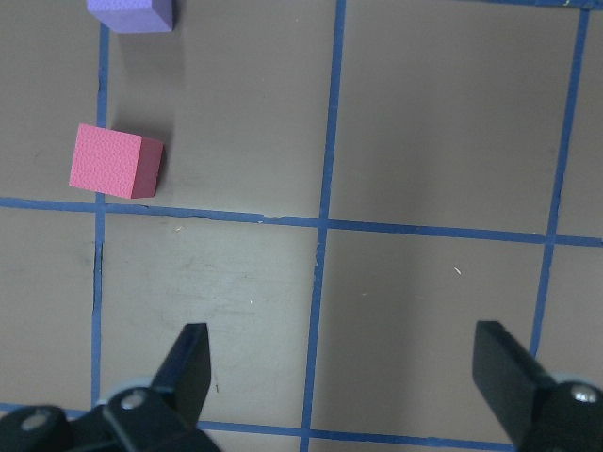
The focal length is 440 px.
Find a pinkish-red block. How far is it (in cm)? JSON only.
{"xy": [116, 164], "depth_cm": 40.6}
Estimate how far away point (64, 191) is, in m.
0.47
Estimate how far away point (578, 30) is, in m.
0.44
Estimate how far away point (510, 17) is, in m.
0.44
